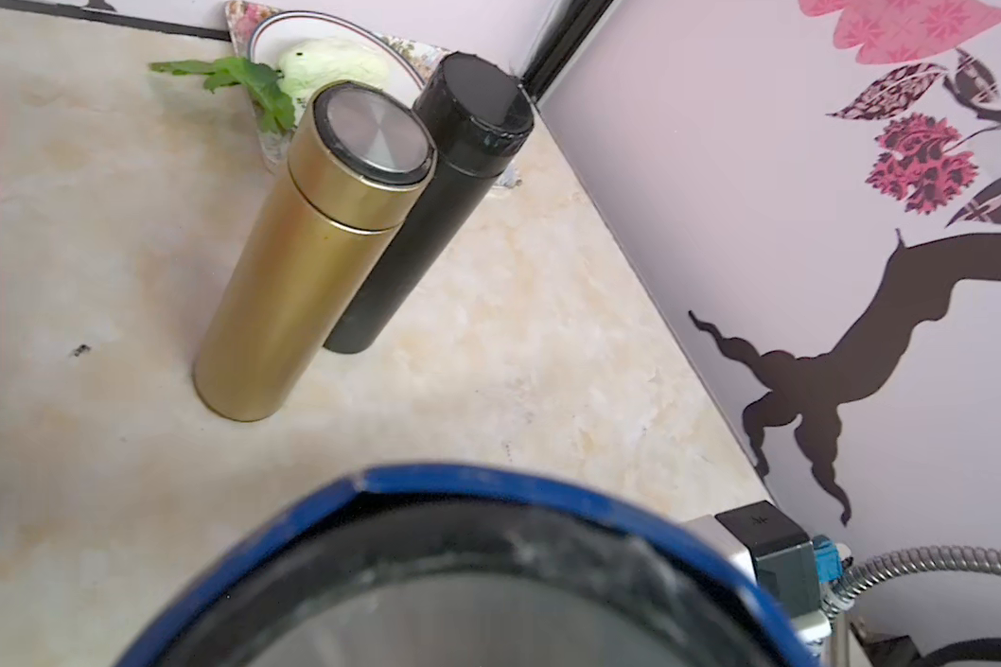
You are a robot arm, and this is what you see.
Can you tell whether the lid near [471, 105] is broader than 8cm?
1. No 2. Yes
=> 1.
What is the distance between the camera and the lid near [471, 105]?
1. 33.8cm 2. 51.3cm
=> 1.
